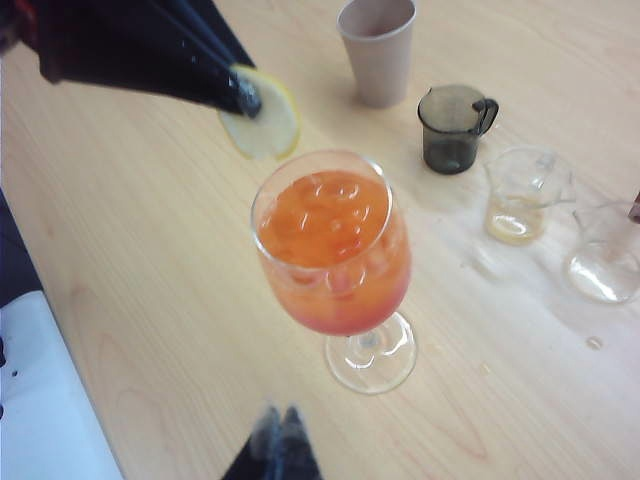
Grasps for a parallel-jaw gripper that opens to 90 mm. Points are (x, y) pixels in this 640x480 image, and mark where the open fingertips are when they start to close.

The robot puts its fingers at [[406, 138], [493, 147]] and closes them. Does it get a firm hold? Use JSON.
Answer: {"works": true}

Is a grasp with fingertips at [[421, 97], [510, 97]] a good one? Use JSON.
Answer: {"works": false, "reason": "slips"}

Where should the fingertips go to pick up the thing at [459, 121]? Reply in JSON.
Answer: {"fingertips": [[411, 125], [503, 125]]}

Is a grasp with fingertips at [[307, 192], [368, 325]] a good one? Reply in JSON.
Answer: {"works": false, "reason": "blocked"}

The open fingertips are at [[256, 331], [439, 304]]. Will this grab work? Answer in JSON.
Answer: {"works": false, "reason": "slips"}

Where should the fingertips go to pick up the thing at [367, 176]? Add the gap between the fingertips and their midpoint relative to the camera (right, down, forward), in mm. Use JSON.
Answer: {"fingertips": [[250, 280], [417, 219]], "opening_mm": 90, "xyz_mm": [4, 6, 229]}

